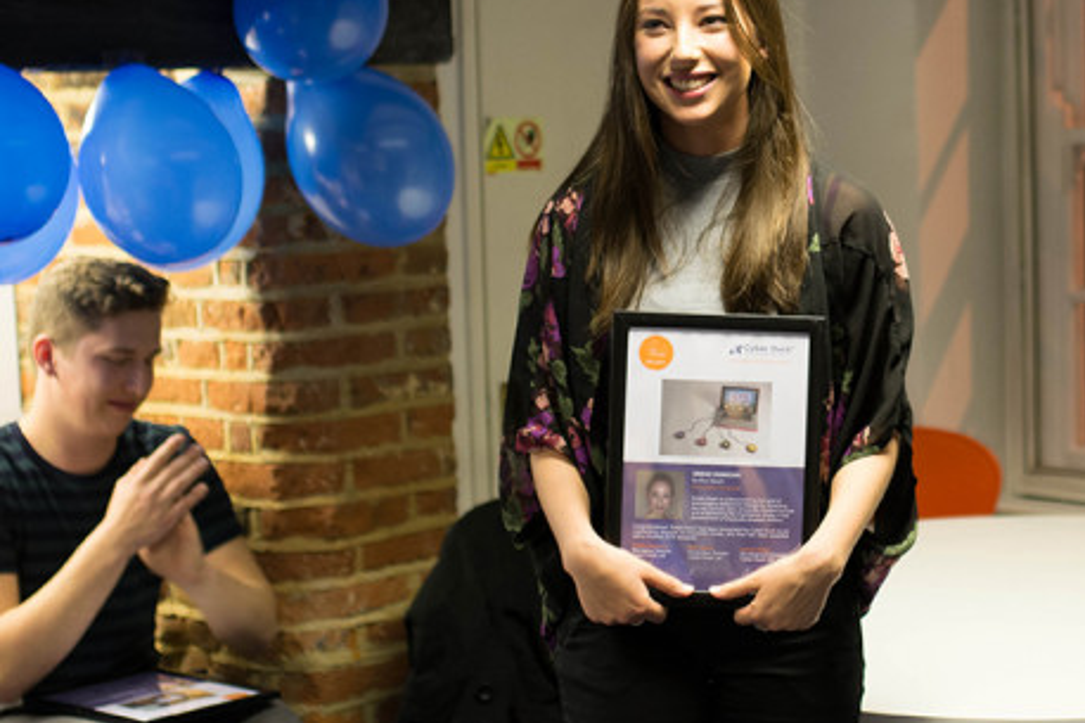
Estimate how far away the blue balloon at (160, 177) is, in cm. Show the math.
Opposite edges: (153, 68), (153, 266)
Physical size ~ 29.3 cm
Size in the image = 266 - 68 = 198 px
Focal length ~ 1690 px
Depth = focal length * physical size / size in the image = 1690 * 29.3 / 198 = 250.1 cm
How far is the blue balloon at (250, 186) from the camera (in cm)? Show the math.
Opposite edges: (212, 70), (199, 268)
Physical size ~ 32.9 cm
Size in the image = sqrt((212 - 199)**2 + (268 - 70)**2) = 198 px
Depth = focal length * physical size / size in the image = 1690 * 32.9 / 198 = 280.8 cm
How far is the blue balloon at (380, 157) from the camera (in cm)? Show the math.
Opposite edges: (370, 68), (370, 246)
Physical size ~ 29.4 cm
Size in the image = 246 - 68 = 178 px
Depth = focal length * physical size / size in the image = 1690 * 29.4 / 178 = 279.1 cm
